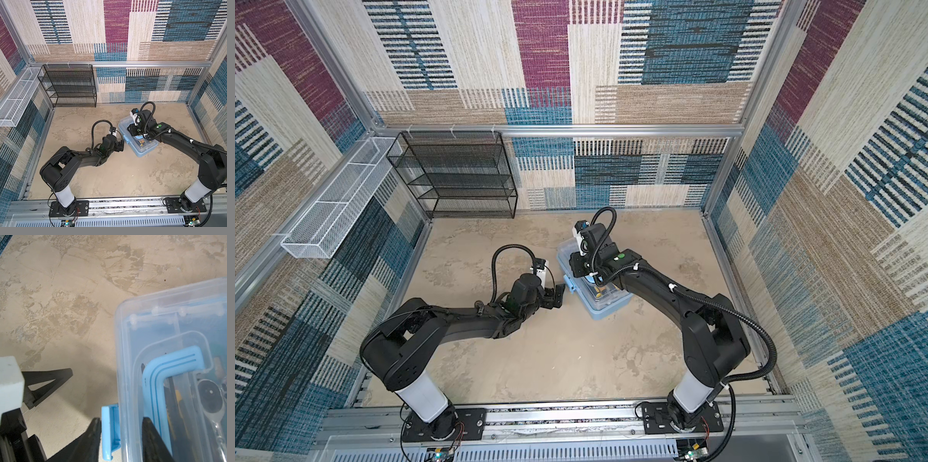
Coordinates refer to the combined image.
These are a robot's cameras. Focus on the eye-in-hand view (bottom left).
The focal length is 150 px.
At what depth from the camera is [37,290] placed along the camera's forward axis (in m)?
0.390

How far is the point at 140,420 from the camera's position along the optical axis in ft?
0.550

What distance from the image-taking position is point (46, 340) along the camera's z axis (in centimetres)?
33.9

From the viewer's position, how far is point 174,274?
11.05 inches

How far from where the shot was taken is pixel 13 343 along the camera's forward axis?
368 mm

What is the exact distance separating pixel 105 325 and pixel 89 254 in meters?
0.192

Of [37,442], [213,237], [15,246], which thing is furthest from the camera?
[15,246]

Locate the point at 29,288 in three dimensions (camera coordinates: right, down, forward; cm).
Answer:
(-22.5, -15.2, 40.3)

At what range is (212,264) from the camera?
0.262 metres

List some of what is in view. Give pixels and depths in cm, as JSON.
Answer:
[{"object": "blue latch", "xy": [110, 432], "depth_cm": 15.8}]

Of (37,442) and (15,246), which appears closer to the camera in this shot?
(37,442)

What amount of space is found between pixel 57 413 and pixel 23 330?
0.211 meters

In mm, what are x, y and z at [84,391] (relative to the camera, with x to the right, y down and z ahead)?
(-53, 74, 279)

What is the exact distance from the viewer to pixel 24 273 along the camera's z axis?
1.397 feet

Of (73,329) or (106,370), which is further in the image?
(73,329)

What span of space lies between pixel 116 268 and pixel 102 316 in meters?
0.113

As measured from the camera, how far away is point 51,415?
0.288 metres

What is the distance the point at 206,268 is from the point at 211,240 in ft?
0.206
